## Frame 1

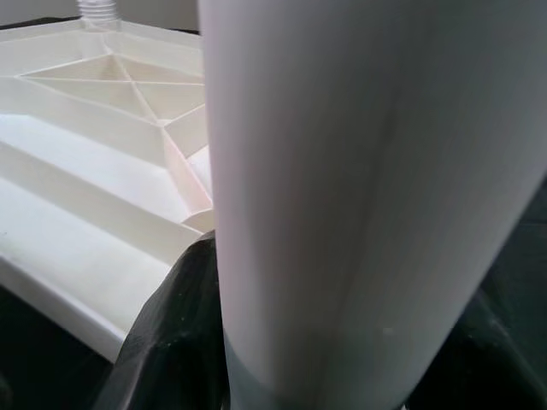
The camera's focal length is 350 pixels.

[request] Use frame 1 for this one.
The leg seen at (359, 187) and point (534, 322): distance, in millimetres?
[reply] 194mm
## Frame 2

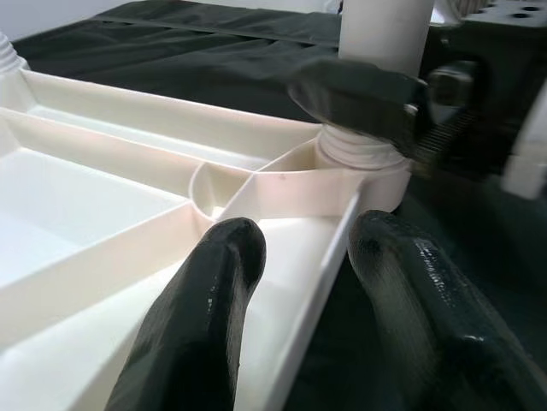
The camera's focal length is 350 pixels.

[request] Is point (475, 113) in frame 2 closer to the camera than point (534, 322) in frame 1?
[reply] yes
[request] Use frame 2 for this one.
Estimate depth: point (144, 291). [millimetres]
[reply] 159mm
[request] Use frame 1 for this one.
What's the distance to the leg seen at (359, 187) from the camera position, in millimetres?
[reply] 48mm
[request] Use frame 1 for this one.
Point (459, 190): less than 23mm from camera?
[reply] no
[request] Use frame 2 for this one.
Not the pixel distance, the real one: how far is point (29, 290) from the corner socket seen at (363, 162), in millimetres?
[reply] 151mm
